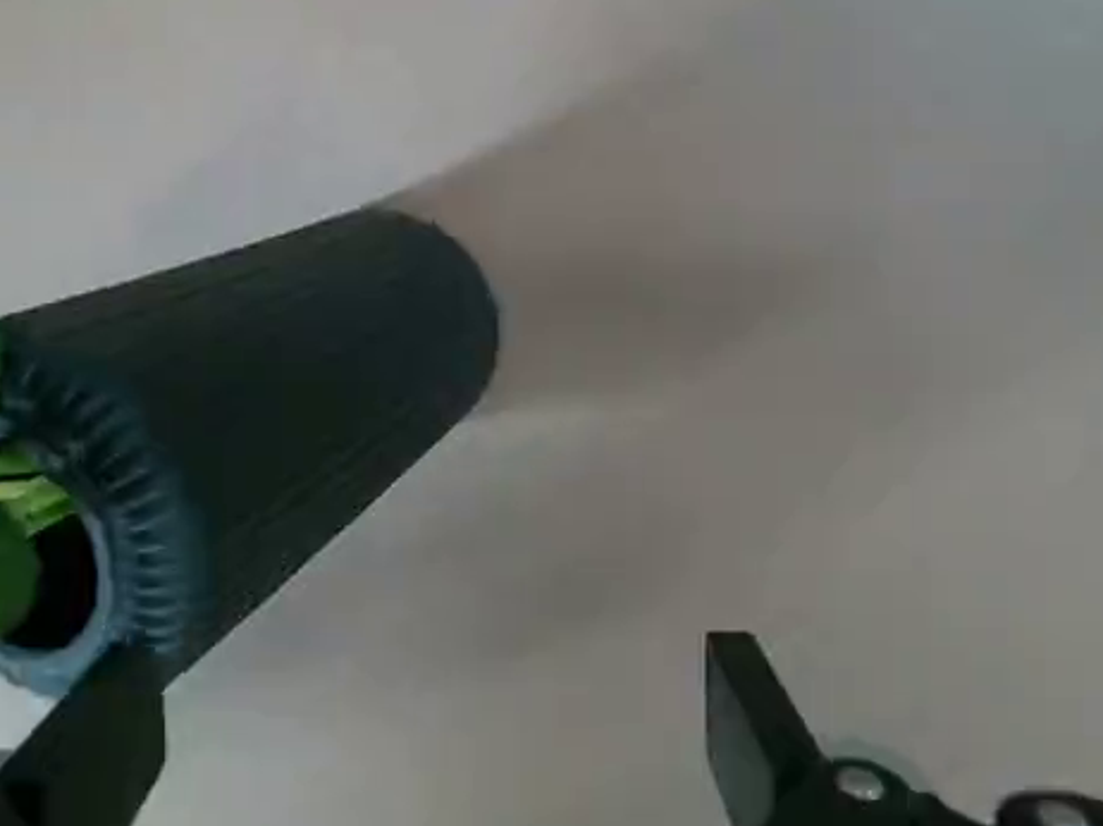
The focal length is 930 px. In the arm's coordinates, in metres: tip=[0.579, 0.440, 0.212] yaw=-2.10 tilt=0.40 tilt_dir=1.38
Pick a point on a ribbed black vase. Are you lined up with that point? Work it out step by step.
Ribbed black vase: pixel (220, 407)
Where the gripper would land: (668, 347)
Offset right in the image ≈ -0.063 m
Offset up in the image ≈ 0.025 m (measured parallel to the ground, though from here the point appears below the landing spot)
Image right, in the arm's axes = (cos(yaw), sin(yaw)) = (cos(-2.10), sin(-2.10)) = (-0.505, -0.863)
Image up, in the arm's axes = (-sin(yaw), cos(yaw)) = (0.863, -0.505)
Move = offset right × image right + offset up × image up = -0.063 × (-0.505, -0.863) + 0.025 × (0.863, -0.505) = (0.053, 0.042) m
New position = tip + move = (0.579, 0.440) + (0.053, 0.042) = (0.632, 0.482) m
Distance to move = √(0.053² + 0.042²) = 0.068 m
Lined up (within 0.02 m)? 0.068 ≥ 0.02, so no
